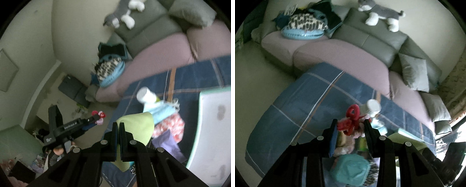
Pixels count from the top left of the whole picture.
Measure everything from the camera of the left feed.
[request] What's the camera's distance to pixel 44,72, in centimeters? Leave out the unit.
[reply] 257.1
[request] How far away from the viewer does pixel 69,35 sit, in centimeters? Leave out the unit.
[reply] 148.7
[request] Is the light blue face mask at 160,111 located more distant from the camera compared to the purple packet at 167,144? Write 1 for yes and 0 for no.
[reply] 1
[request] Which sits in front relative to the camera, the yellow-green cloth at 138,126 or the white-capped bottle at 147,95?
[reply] yellow-green cloth
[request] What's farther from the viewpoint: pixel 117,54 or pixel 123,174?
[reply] pixel 117,54
